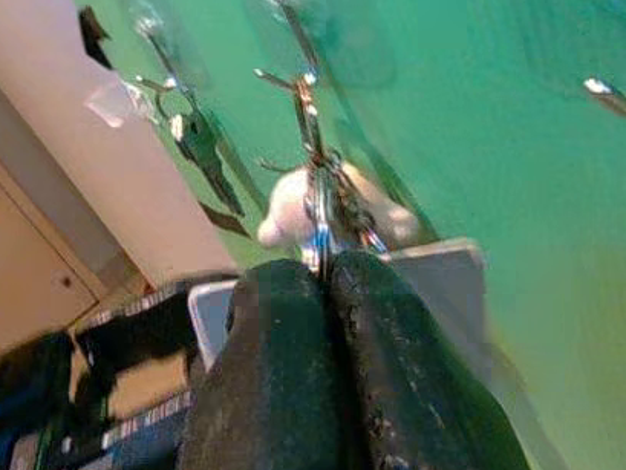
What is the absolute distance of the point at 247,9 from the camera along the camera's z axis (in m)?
0.195

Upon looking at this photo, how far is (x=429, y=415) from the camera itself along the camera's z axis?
6.3cm

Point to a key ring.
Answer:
(313, 199)

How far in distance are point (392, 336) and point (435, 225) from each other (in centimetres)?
12.5

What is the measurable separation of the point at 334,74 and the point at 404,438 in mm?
138

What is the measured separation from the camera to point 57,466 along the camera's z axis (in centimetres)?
19.1

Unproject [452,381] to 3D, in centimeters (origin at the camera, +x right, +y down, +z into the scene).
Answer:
(1.5, 1.5, 6.7)

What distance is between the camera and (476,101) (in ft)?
0.479

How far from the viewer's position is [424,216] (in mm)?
194

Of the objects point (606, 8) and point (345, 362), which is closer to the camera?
point (345, 362)

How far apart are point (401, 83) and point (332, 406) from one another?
0.114m

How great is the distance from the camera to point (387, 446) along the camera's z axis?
0.062m

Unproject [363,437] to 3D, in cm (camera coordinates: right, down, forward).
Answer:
(0.5, 2.1, 6.5)

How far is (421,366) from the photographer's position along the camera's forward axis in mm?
68

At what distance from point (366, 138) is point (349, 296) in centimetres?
11.7

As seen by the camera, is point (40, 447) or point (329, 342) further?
point (40, 447)

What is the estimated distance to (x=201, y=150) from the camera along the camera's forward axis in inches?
11.44

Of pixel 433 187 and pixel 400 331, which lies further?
pixel 433 187
